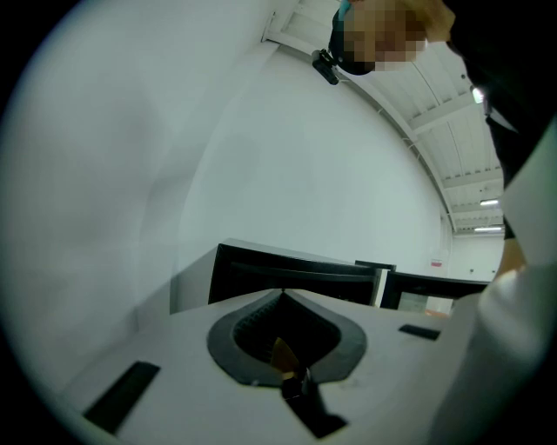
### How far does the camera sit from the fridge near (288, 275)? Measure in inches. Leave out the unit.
7.9

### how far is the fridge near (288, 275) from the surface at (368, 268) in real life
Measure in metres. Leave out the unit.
0.204

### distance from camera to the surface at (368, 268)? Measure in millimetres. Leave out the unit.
262

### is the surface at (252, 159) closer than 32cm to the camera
no

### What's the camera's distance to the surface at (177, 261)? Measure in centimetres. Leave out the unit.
38.6

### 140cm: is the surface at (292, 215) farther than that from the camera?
no

